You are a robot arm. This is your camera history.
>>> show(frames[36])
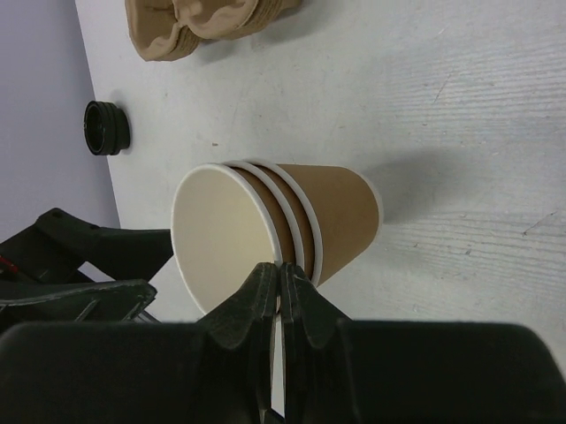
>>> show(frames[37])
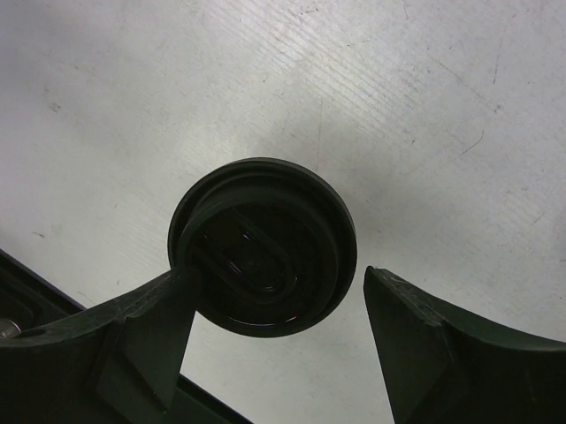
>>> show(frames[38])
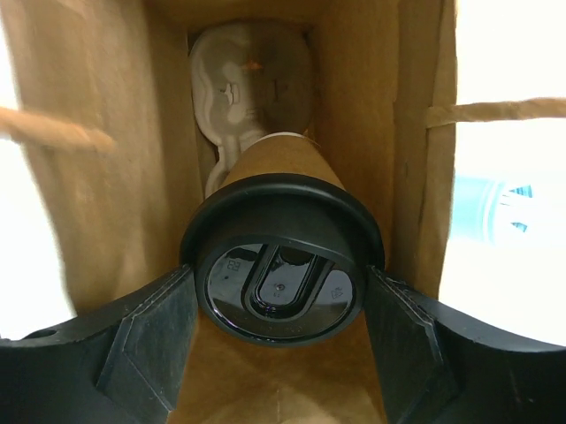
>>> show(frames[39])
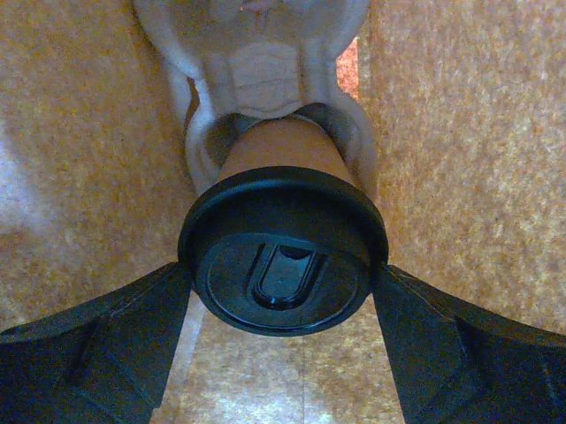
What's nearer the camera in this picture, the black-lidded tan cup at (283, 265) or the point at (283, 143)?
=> The black-lidded tan cup at (283, 265).
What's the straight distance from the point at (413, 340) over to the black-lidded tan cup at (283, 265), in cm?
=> 5.2 centimeters.
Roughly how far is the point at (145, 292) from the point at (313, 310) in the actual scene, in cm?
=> 6.9 centimeters.
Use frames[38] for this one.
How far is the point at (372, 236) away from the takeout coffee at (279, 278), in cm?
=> 4.0 centimeters.
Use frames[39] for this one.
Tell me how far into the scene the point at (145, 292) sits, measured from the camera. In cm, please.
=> 10.4 centimeters.
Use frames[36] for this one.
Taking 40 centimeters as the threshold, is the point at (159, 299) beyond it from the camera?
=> Yes.
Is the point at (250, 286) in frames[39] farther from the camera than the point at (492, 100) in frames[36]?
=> No.
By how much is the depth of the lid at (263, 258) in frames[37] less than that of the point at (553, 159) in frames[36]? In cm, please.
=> 3.7 centimeters.
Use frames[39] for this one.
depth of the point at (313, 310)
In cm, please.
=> 14.4 centimeters.
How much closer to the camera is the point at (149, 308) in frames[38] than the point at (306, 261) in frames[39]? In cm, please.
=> 4.0 centimeters.
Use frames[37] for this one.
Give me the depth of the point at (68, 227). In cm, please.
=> 28.1 centimeters.
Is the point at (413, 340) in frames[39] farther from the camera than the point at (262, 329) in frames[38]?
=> No.
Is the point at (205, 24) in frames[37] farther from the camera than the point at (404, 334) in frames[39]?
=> Yes.
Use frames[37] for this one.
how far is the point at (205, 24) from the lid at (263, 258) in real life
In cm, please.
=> 16.5 centimeters.
